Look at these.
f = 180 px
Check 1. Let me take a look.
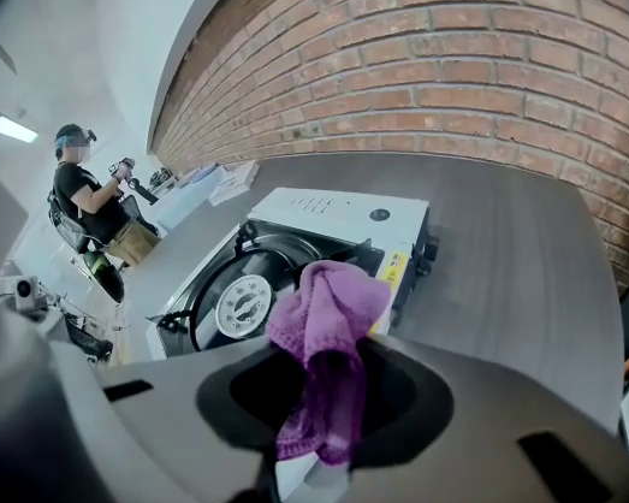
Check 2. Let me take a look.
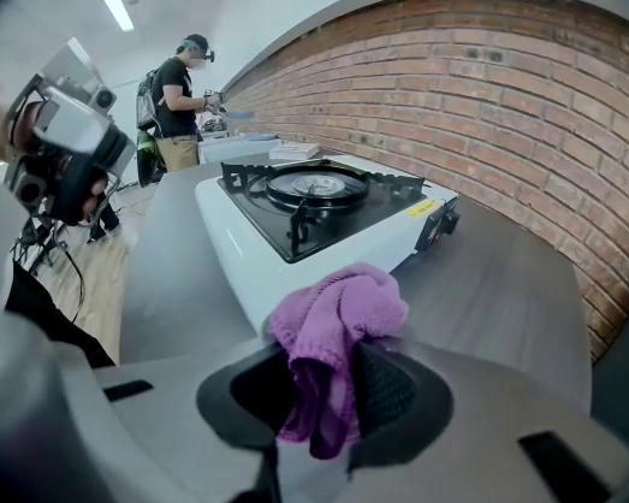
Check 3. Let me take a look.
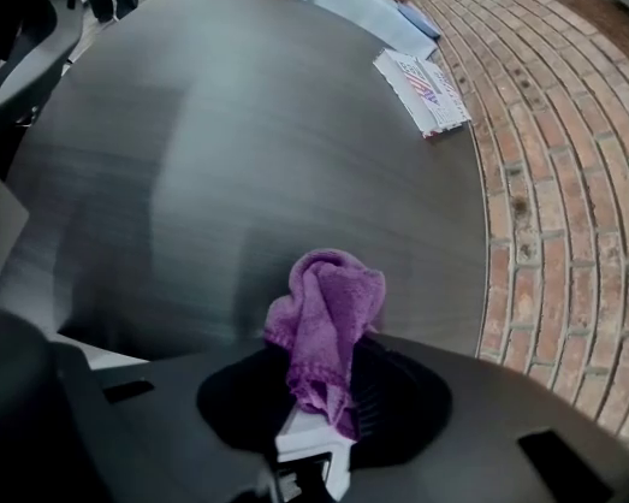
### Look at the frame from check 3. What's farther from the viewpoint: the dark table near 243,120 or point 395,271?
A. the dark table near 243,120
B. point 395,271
B

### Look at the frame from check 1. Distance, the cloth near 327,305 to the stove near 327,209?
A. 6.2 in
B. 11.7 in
A

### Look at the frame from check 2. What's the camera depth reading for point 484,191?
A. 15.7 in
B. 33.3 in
A

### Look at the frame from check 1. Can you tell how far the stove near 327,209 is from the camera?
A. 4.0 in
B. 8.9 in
B

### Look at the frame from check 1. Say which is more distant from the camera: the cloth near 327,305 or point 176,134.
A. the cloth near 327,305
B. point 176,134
B

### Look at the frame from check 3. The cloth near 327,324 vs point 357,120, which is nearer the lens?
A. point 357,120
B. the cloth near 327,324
B

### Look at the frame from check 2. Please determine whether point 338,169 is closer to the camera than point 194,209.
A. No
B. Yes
B

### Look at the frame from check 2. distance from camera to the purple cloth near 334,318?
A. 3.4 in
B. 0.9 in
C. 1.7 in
A

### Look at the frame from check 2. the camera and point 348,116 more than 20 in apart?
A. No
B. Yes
B

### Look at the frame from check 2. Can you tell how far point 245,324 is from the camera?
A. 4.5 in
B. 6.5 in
B

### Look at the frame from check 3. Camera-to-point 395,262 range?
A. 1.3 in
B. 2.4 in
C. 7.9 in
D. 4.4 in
C

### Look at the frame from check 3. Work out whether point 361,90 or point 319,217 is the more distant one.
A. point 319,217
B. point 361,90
B

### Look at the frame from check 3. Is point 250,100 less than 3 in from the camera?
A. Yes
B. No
B

